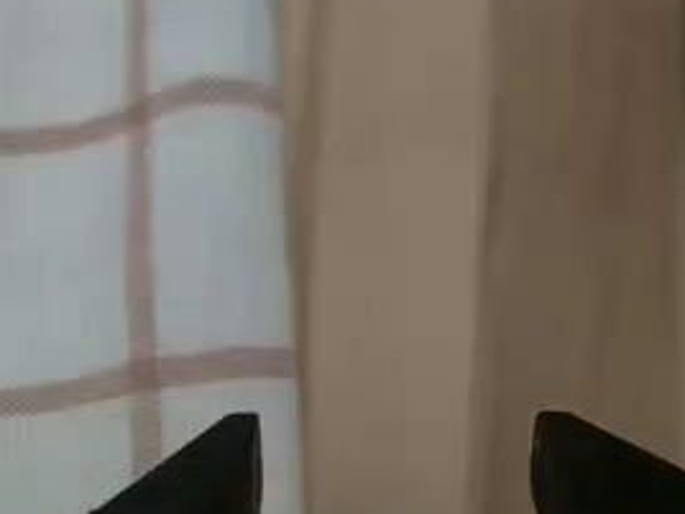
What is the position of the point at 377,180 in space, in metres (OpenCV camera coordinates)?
(0.008, -0.017, 0.193)

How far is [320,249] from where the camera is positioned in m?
0.188

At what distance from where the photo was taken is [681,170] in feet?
0.635

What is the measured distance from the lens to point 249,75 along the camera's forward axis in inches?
7.88

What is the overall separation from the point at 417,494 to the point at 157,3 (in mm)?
132

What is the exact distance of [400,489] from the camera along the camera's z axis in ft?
0.570

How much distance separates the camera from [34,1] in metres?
0.205

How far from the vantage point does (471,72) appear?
20.1cm

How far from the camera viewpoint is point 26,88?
19.9cm

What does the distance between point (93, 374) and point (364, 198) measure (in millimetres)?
72

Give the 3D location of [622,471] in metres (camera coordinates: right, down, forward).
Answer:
(0.029, 0.022, 0.085)

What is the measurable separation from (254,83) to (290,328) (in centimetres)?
6.0

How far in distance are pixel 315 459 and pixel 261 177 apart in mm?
65

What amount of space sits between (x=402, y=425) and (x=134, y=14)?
0.118m

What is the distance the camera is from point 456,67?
0.201 metres

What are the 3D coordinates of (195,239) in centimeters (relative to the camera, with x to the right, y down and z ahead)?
(-3.4, -0.4, 18.9)

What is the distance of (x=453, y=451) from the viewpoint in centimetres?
17.6
